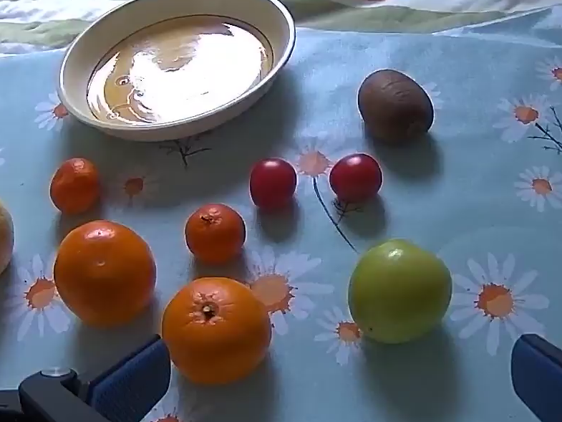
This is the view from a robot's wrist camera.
**Question:** Turn this picture through a full turn: is the brown kiwi then on the right or left of it?
**Answer:** Right.

**Question:** Between saying the brown kiwi is on the photo's right and saying it is on the photo's left, which is the mistake, the first or the second?
**Answer:** The second.

**Question:** After a top-bottom mirror of this image, would the part of the white bowl at (x=195, y=0) sit in the right or left half?
**Answer:** Left.

